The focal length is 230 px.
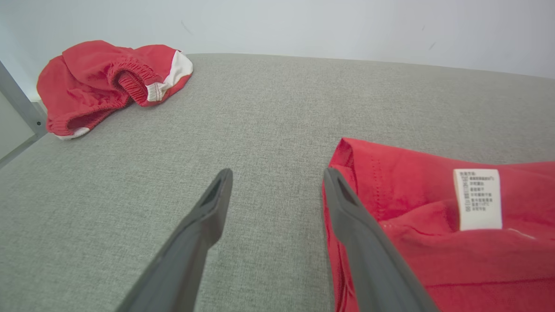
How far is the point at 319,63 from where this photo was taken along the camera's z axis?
37.5cm

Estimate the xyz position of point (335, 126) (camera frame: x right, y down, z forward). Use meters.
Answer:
(0.058, -0.029, 0.233)

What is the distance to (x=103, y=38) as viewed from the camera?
23.49 inches

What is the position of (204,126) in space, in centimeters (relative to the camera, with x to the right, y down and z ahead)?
(-7.7, -3.1, 24.3)

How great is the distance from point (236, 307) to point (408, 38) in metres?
0.618

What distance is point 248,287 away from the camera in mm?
138

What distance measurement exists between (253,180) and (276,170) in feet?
0.071

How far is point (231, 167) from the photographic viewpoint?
0.201 metres

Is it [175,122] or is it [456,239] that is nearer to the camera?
[456,239]

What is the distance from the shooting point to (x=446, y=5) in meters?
0.480

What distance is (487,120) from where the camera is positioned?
0.792 feet

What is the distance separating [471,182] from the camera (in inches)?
4.92

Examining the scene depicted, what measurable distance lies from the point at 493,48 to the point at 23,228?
2.723 ft

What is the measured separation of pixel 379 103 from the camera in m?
0.266

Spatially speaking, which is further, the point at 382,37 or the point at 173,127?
the point at 382,37

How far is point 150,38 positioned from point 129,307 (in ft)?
2.275

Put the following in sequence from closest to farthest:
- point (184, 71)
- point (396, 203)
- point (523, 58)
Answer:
point (396, 203)
point (184, 71)
point (523, 58)
